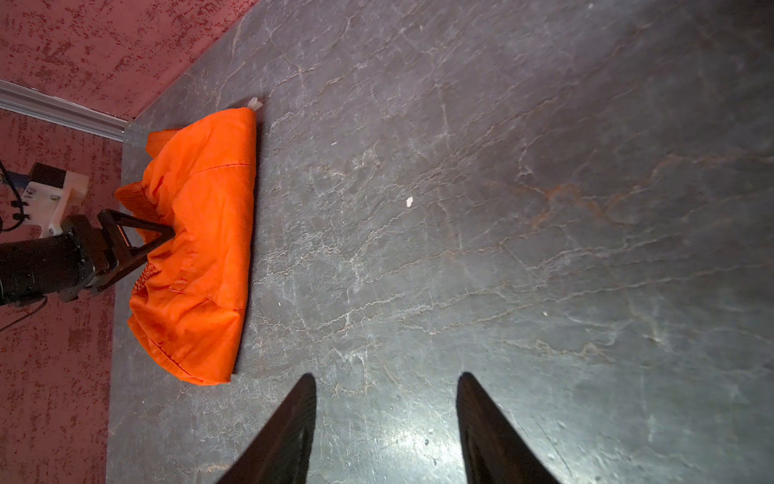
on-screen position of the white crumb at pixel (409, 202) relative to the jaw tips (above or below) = above
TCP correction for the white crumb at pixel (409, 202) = 0.02 m right, 0.01 m up
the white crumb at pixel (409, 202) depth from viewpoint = 0.21 m
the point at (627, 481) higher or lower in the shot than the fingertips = lower
